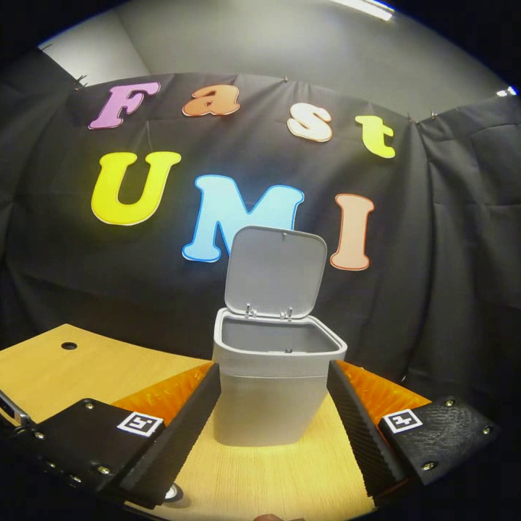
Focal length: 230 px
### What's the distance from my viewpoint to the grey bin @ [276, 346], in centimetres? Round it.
The camera is 51 centimetres from the grey bin @ [276, 346].

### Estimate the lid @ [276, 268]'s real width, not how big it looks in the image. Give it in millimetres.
My estimate is 200 millimetres.

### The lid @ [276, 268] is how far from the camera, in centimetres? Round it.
It's about 47 centimetres away.

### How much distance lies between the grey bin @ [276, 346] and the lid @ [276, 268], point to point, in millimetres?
It comes to 208 millimetres.

